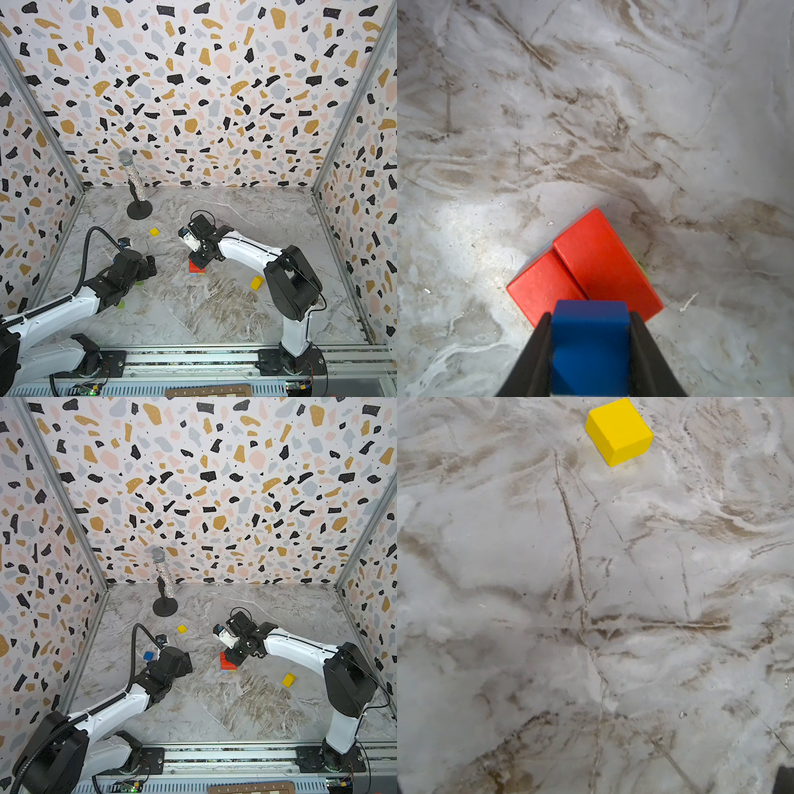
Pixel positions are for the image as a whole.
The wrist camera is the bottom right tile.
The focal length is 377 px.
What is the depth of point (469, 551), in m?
0.197
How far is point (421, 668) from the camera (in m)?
0.174
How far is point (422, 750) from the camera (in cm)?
16.3
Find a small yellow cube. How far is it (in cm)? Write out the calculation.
Position in the image: (619, 431)
Edges: (596, 445), (641, 417)
Apparent size = √((641 - 596)² + (445 - 417)²) = 53 px
Physical size ≈ 3.2 cm
Distance = focal length × physical size / apparent size = 377 × 3.2 / 53 = 22.8 cm
